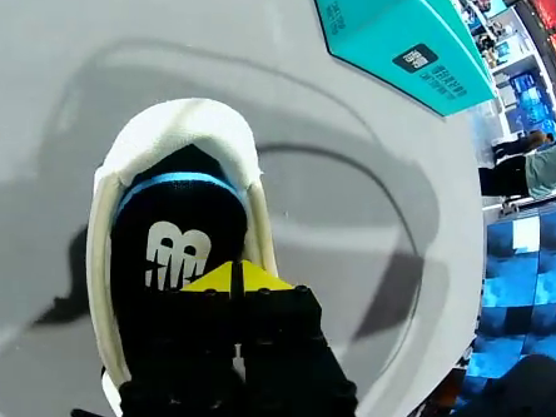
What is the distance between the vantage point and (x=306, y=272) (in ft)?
0.77

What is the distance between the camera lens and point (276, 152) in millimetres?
228

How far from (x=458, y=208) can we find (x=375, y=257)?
0.33 meters

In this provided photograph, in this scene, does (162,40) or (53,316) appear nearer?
(53,316)

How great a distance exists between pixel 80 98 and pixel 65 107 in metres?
0.01

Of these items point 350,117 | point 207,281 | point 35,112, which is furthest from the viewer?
point 350,117

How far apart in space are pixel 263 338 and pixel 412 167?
14.40 inches

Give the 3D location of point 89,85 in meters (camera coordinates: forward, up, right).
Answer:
(0.144, 0.088, -0.138)

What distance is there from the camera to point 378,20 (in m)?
0.22

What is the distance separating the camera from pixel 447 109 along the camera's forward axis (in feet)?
1.42

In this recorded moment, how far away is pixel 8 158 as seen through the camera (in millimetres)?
109

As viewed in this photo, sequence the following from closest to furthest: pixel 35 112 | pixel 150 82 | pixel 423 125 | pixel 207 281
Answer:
pixel 207 281 < pixel 35 112 < pixel 150 82 < pixel 423 125

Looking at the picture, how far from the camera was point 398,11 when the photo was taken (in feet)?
0.66

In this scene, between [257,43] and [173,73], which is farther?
[257,43]

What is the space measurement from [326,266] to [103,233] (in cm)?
20.4

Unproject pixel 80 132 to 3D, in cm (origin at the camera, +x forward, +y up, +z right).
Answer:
(14.1, 4.9, -13.6)

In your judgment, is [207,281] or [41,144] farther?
[41,144]

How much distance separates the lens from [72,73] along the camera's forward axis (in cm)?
13.5

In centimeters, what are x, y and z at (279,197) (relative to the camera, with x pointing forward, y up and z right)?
(22.6, 0.9, 0.2)

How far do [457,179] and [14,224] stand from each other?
2.231 feet

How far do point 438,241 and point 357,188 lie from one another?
23.9cm

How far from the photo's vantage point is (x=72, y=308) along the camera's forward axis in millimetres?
131

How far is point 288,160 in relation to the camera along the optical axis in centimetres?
23.4
